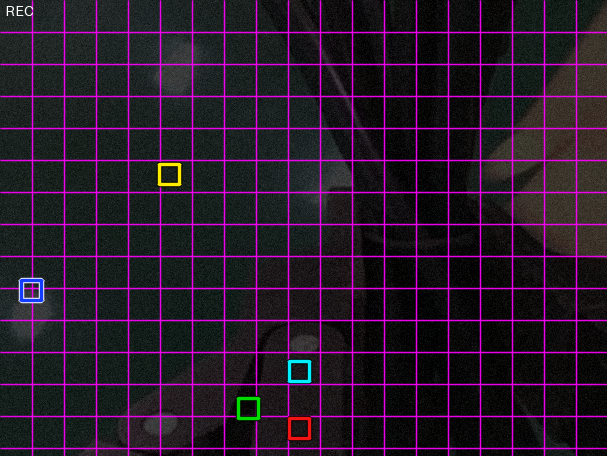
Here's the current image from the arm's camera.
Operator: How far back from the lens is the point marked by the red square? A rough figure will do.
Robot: 10 cm
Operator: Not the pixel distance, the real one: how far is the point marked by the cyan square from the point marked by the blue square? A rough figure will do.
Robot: 67 cm
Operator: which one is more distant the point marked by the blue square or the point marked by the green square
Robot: the point marked by the blue square
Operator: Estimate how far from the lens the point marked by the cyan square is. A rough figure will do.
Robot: 11 cm
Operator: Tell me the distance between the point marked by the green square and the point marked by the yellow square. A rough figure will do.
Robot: 56 cm
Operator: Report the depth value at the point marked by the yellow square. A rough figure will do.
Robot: 67 cm
